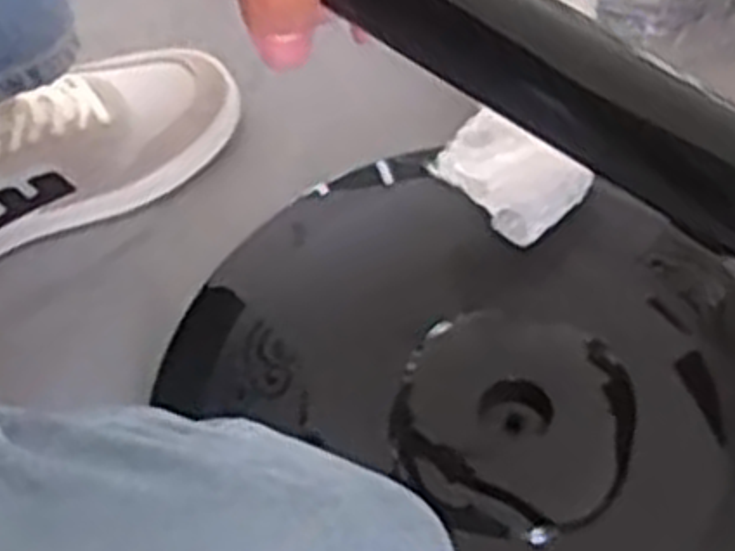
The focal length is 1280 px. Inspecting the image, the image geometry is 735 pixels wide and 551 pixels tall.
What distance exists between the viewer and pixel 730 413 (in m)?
0.691

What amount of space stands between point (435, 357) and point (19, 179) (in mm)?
259

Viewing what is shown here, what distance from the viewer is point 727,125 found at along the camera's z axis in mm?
331

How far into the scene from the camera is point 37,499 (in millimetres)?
414

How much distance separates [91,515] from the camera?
1.354ft

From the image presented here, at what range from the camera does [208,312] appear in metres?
0.827

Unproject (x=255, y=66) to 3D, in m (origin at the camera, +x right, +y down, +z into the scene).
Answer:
(-0.071, -0.135, 0.832)

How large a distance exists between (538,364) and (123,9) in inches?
15.10

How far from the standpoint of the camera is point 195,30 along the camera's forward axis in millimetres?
871

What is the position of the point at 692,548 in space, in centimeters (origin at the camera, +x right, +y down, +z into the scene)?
(16.9, 14.2, 65.7)

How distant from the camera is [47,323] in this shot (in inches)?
31.23

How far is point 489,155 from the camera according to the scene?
0.691 metres

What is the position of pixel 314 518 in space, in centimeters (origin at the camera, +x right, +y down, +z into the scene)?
(-1.7, 8.0, 43.3)

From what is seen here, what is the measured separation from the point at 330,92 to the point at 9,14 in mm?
219

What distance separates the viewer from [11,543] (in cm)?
39.7
